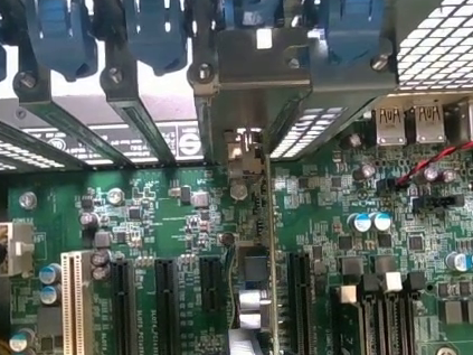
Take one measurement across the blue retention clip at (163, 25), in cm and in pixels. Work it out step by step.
Physical size ≈ 1.2 cm
Edges: (126, 30), (184, 23)
Size in pixels = √((184 − 126)² + (30 − 23)²) = 58 px
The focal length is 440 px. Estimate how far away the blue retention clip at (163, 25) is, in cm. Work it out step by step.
Depth = focal length × physical size ÷ size in pixels = 440 × 1.2 ÷ 58 = 9.1 cm
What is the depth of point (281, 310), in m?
0.205
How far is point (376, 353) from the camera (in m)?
0.201
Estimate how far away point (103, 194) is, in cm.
21.0
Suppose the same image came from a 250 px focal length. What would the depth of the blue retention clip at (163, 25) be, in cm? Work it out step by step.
Depth = focal length × physical size ÷ size in pixels = 250 × 1.2 ÷ 58 = 5.2 cm
